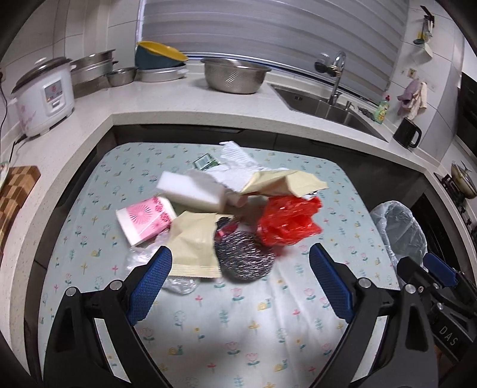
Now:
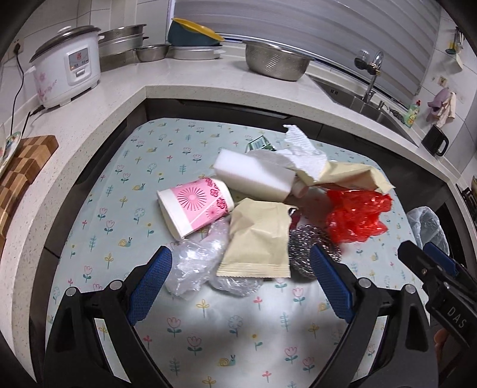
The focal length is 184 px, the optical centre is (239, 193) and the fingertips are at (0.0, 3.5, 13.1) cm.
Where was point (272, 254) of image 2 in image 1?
[200, 257]
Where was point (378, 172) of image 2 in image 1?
[306, 176]
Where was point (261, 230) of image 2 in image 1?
[189, 237]
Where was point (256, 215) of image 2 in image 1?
[186, 225]
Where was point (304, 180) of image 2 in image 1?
[234, 191]
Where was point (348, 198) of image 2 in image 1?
[270, 204]
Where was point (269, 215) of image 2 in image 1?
[198, 224]
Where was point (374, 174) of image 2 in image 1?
[291, 179]
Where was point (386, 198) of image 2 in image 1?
[305, 200]
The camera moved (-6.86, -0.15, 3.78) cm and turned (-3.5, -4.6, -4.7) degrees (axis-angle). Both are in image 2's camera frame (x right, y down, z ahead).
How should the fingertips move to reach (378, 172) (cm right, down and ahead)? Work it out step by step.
In image 1: (306, 176)
Lens distortion: too large to triangulate
Depth by eye: about 16.7 cm
Right of the camera: about 16.1 cm
Down from the camera: about -2.5 cm
Offset = (right, down, depth) - fingertips = (16.1, -2.5, 16.7) - (0.0, 3.5, 13.1) = (16.1, -6.0, 3.6) cm
Between the fingers? no
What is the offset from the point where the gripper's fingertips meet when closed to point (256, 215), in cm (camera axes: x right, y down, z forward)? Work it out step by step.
In image 1: (186, 225)
Lens distortion: small
Without the rotation = (186, 225) rotated by (3.5, 4.6, 4.7) degrees = (200, 209)
Shift in x = 200 - 256 = -56 px
Pixels from centre = 200 - 239 = -39 px
Depth = (focal length * move right - pixels from centre * move ahead) / shift = (184 * (-6.86) - (-39) * 3.78) / (-56) = (-1262.24 - (-147.42)) / (-56) = -1114.82 / (-56) = 19.9 cm
Right of the camera = (x - centre x) * depth / focal length = (256 - 239) * 19.9 / 184 = 1.8 cm
Down from the camera = (y - centre y) * depth / focal length = (215 - 193) * 19.9 / 184 = 2.4 cm
Offset = (right, down, depth) - fingertips = (1.8, 2.4, 19.9) - (0.0, 3.5, 13.1) = (1.8, -1.1, 6.8) cm
Between the fingers? no
